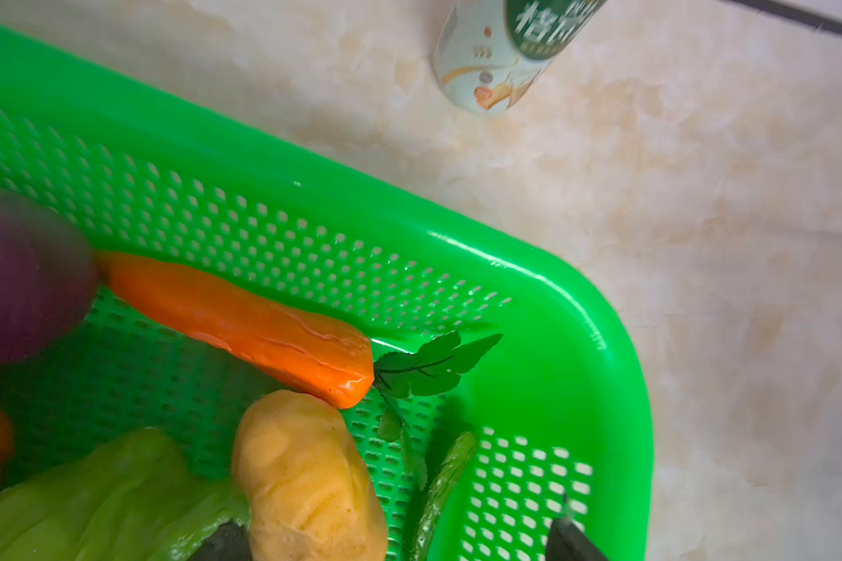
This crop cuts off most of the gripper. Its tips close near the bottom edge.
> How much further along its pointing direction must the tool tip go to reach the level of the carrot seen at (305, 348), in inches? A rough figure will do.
4 in
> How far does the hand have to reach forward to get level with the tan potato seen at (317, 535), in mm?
40 mm
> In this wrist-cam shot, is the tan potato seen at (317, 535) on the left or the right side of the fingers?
left
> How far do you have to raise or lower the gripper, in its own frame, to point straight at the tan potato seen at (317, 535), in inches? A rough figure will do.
2 in down
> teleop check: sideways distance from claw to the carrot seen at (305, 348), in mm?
38 mm to the left
